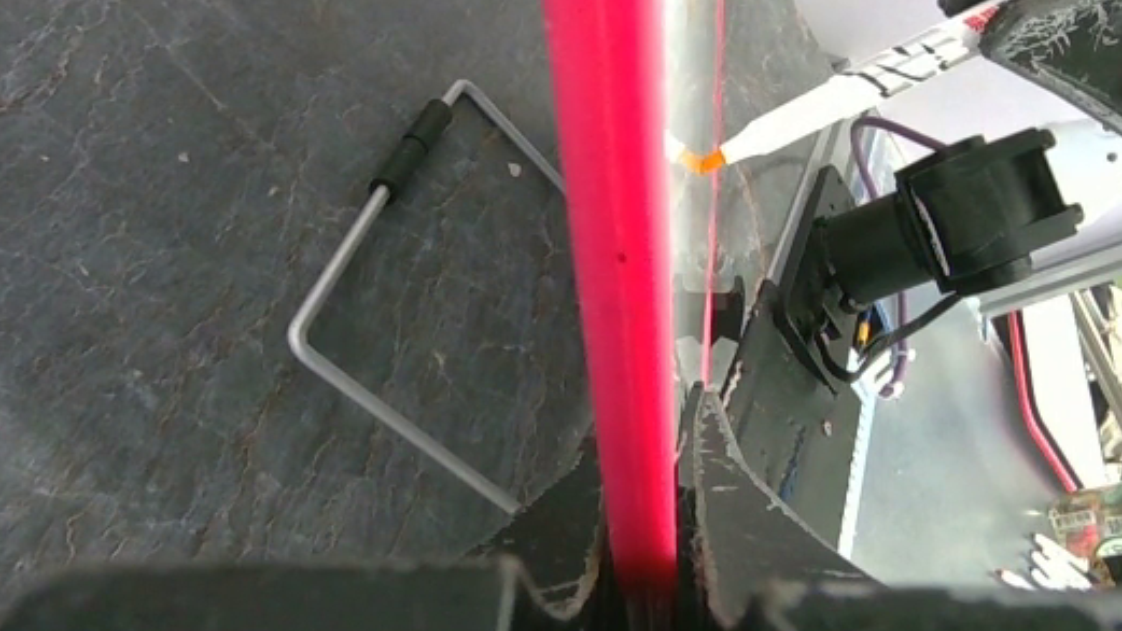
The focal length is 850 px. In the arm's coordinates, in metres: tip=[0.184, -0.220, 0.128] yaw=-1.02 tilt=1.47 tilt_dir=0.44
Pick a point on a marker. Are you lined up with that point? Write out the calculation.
Marker: at (946, 44)
Spot straight below the gripper: (289, 547)
Offset right in the image ≈ 0.037 m
Offset up in the image ≈ 0.085 m
Image right, in the arm's axes = (cos(yaw), sin(yaw)) = (cos(-1.02), sin(-1.02)) = (0.523, -0.852)
Image up, in the arm's axes = (-sin(yaw), cos(yaw)) = (0.852, 0.523)
Move = offset right × image right + offset up × image up = 0.037 × (0.523, -0.852) + 0.085 × (0.852, 0.523) = (0.092, 0.013) m
Goal = tip + move = (0.184, -0.220) + (0.092, 0.013) = (0.276, -0.207) m
Distance to move = √(0.092² + 0.013²) = 0.093 m
Lined up (within 0.02 m)? 0.093 ≥ 0.02, so no
